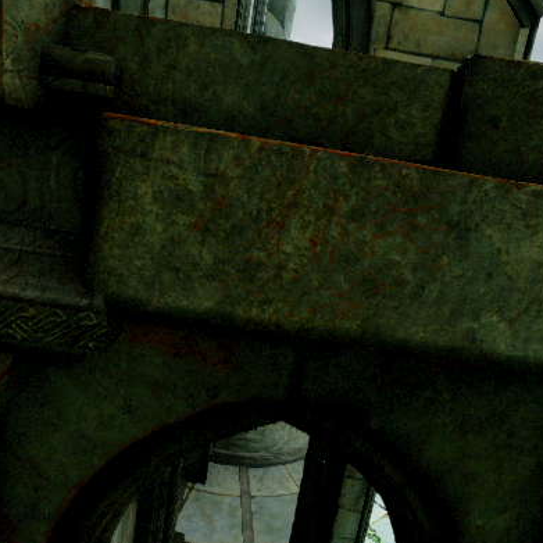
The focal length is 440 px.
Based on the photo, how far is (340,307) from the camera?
1814 millimetres

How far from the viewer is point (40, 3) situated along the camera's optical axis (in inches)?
61.6

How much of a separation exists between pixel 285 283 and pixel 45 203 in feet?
3.52

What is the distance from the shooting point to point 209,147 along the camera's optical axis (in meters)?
1.66

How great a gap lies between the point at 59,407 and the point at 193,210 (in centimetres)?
119

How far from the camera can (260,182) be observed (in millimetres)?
1687

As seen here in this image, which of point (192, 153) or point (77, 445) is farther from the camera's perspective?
point (77, 445)

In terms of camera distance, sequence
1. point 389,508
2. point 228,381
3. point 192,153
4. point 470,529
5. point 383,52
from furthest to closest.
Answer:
point 383,52 → point 389,508 → point 470,529 → point 228,381 → point 192,153

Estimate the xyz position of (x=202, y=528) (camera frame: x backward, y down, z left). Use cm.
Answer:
(-966, 538, 145)

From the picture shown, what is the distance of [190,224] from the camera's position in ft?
5.69

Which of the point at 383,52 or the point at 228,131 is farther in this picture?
the point at 383,52

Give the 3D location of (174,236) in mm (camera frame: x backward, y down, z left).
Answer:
(-1750, -140, 379)

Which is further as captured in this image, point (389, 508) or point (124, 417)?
point (389, 508)

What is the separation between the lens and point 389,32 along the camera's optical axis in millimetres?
5258

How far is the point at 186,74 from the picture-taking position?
1693 millimetres

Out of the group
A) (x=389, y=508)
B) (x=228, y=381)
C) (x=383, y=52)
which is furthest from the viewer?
(x=383, y=52)

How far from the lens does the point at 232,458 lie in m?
11.7

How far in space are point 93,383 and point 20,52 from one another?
1.40 metres

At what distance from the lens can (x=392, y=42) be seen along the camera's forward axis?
529 cm

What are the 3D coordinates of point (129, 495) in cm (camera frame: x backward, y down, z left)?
(-238, 115, 73)

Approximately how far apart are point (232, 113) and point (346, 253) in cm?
71

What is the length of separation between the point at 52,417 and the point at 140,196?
119 cm

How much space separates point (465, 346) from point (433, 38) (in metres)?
4.80
